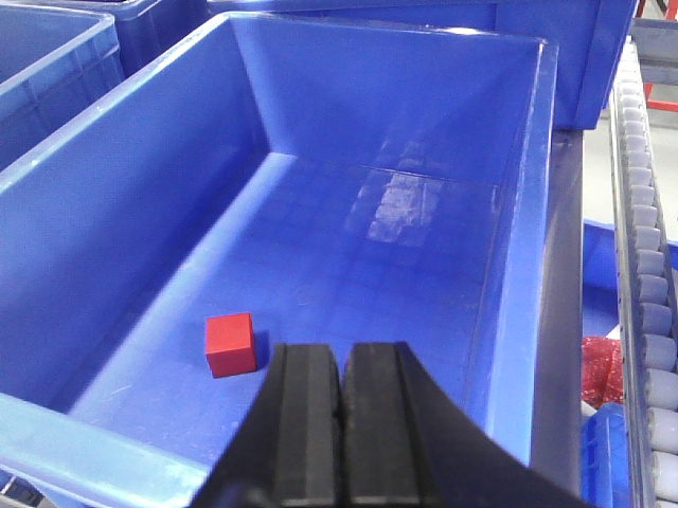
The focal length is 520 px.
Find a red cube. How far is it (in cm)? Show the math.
Location: (229, 344)
Opposite edges: (226, 315), (233, 374)
Span in the image = √((233 - 226)² + (374 - 315)²) = 59 px
Real span ≈ 4.7 cm
Depth = focal length × real span / span in the image = 520 × 4.7 / 59 = 41.4 cm
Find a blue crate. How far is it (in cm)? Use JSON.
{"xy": [59, 62], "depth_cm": 51.1}
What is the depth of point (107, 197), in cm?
43.5
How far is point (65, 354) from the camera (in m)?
0.419
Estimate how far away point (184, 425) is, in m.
0.394
